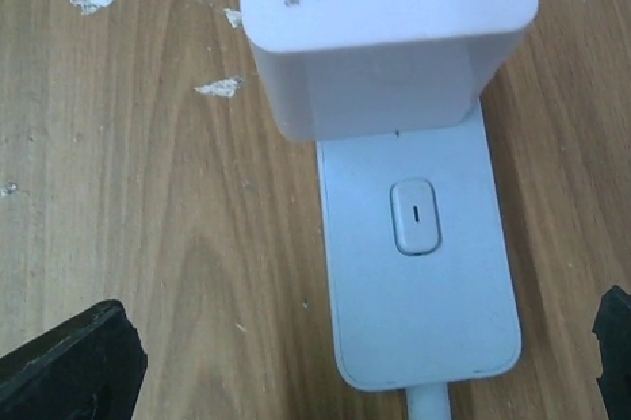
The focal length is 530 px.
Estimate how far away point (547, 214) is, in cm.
16.0
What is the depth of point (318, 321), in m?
0.146
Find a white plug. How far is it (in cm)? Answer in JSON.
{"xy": [386, 8], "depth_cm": 8.8}
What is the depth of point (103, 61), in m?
0.163
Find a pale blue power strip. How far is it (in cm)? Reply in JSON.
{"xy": [432, 317], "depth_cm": 12.2}
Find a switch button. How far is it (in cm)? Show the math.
Pixel: (413, 199)
Opposite edges: (410, 179), (420, 254)
Size in pixels = √((420 - 410)² + (254 - 179)²) = 76 px
Real size ≈ 1.8 cm
Distance from the camera = focal length × real size / size in pixels = 530 × 1.8 / 76 = 12.6 cm
